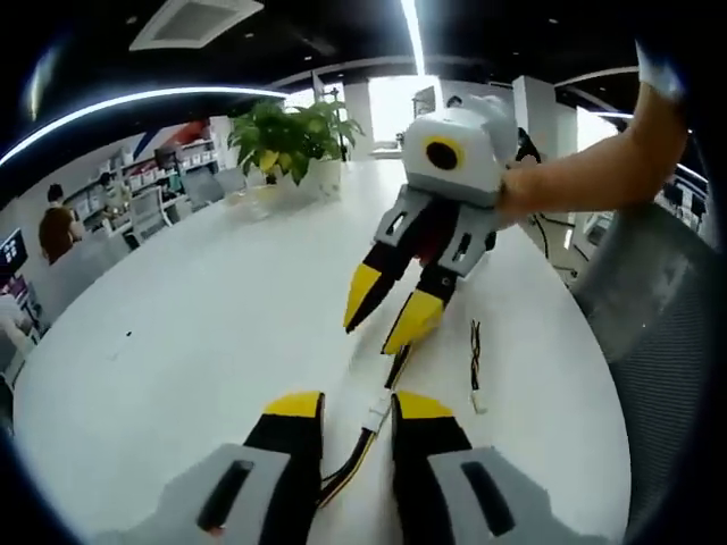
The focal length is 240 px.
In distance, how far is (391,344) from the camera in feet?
0.497

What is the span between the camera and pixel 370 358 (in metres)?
0.194

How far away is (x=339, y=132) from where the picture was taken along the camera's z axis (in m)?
0.579

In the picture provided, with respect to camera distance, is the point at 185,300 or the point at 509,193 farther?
the point at 185,300

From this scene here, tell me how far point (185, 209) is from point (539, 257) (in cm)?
318.6

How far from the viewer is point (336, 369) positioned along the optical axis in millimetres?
187

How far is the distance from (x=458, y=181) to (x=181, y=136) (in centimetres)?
651.0

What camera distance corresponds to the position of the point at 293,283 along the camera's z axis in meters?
0.300

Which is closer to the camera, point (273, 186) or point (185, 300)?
point (185, 300)

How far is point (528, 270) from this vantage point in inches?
10.95

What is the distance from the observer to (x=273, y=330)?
23.0 cm

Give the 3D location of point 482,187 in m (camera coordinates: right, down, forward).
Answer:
(0.086, -0.067, 0.143)

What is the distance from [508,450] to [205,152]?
6.741m

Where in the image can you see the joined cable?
[366,426]

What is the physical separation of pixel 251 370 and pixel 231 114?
7.324 metres

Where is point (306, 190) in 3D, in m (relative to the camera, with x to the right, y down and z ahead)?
(-0.148, -0.254, 0.610)

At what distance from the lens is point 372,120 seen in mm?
4486
